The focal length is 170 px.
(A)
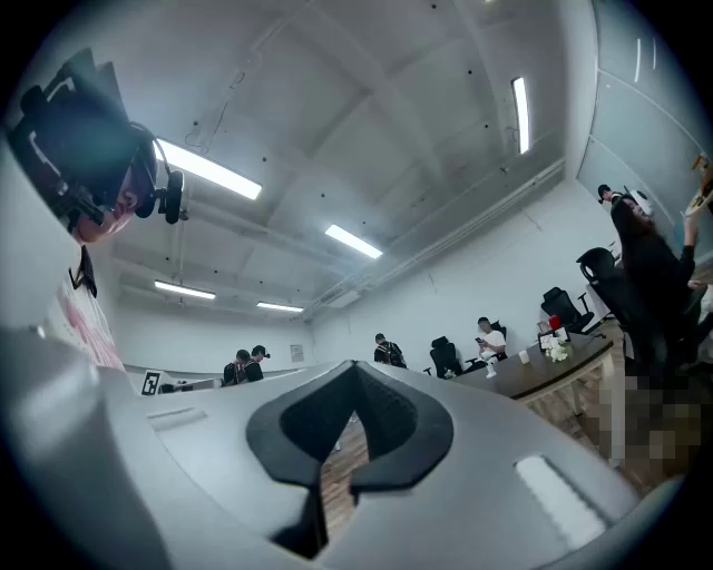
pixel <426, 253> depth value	3.23m
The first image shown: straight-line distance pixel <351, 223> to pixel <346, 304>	2.38m
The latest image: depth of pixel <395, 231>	3.89m
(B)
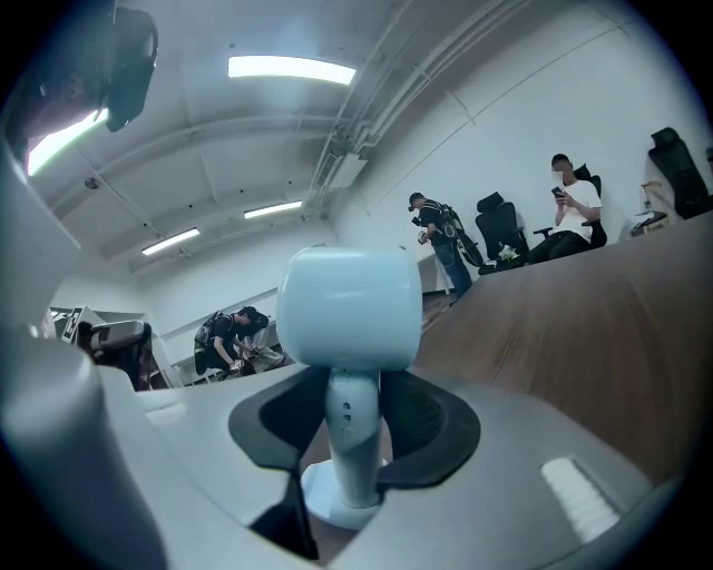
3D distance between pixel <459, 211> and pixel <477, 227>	0.33m
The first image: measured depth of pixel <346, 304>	4.76m
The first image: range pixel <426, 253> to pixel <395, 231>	1.01m
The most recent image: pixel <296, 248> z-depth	4.59m
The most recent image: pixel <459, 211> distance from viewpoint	2.07m
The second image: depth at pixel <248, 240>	4.01m
